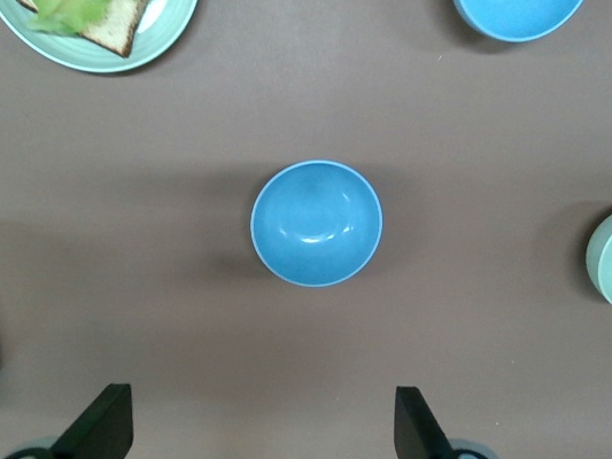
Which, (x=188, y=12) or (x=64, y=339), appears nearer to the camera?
(x=188, y=12)

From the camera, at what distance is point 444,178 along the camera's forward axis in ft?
1.653

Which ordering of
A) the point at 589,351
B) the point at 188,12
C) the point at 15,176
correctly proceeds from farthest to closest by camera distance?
the point at 589,351 → the point at 15,176 → the point at 188,12

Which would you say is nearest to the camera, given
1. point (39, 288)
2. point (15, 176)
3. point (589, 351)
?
point (15, 176)

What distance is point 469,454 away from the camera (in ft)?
0.351

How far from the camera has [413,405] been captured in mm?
133

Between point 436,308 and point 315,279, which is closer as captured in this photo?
point 315,279

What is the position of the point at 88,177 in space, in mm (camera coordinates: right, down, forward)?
(-231, -56, 465)

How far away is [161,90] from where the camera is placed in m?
0.446

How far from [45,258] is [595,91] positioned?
2.083 ft

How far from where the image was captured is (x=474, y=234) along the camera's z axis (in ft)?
1.733

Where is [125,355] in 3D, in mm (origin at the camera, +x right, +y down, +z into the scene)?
(-219, 153, 533)

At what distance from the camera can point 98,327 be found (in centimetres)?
51.9

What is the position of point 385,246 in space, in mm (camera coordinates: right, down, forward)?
(92, 19, 521)

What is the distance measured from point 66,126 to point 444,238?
1.418 feet

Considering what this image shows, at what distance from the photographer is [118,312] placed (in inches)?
20.30

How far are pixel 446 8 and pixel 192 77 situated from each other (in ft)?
0.871

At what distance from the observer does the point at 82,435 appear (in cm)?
11.5

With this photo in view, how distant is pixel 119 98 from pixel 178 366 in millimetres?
321

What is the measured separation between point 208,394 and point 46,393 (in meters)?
0.199

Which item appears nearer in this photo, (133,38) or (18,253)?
(133,38)

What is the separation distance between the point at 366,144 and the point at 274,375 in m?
0.307

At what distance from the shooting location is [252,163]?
0.478 metres
